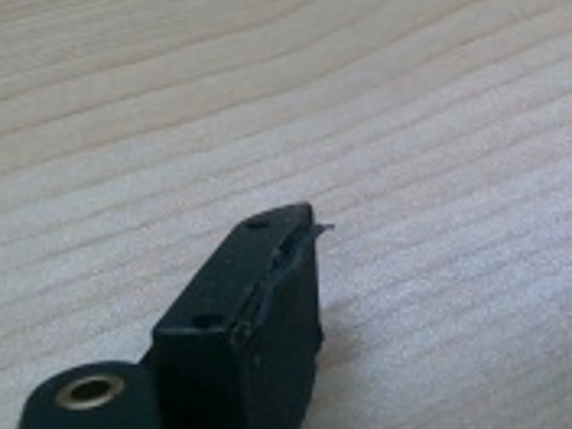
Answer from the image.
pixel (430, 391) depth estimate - 10.4cm
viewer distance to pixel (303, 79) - 13.9cm
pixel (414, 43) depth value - 13.9cm
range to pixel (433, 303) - 11.1cm
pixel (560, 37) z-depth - 13.4cm
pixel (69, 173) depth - 13.7cm
